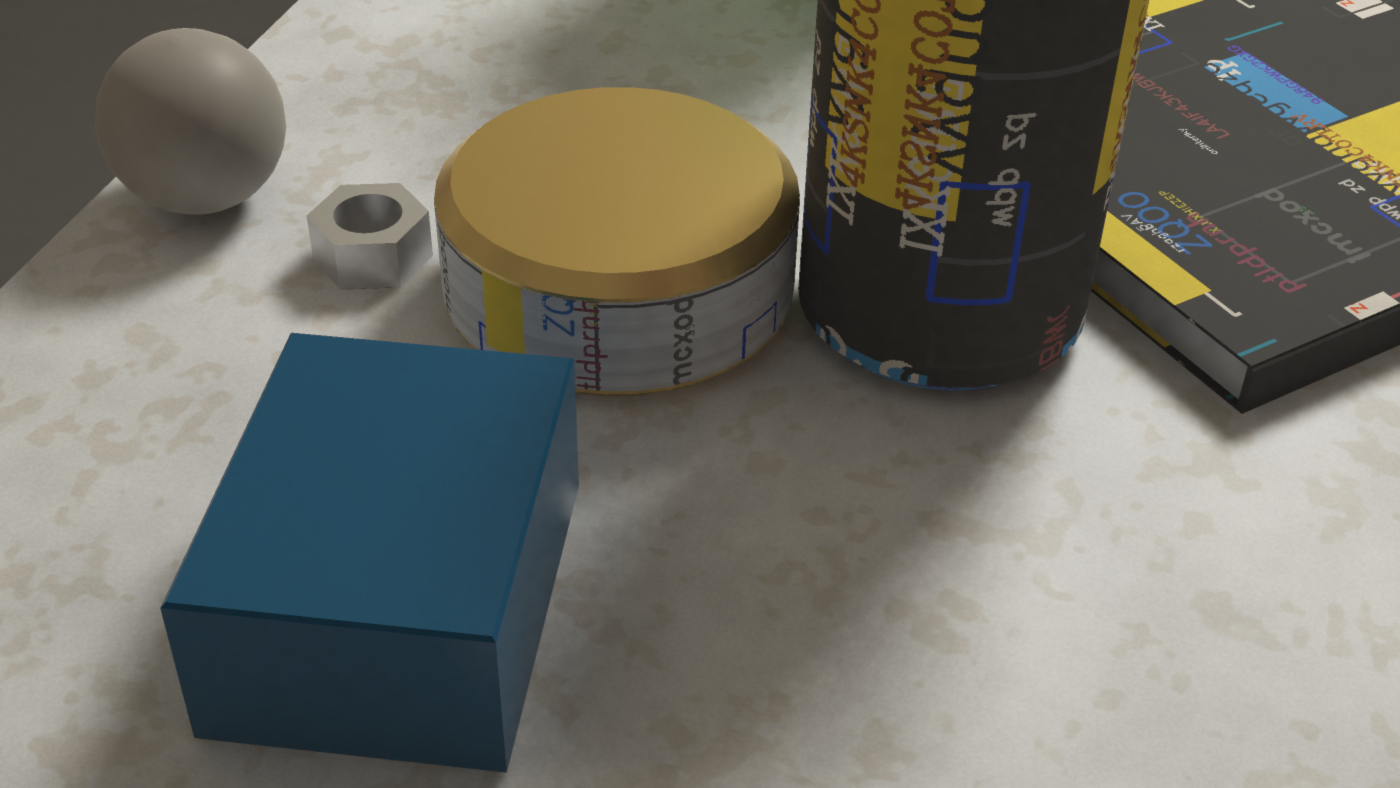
The true width of the can is 8.1 cm.
The box has a depth from the camera of 31.8 cm.
A gripper closing on the ball needs an opening of about 4.5 cm.
A grasp on the box requires a jaw opening of about 7.0 cm.
The Euclidean distance from the box at (380,553) to the nut at (370,236) measures 13.2 cm.
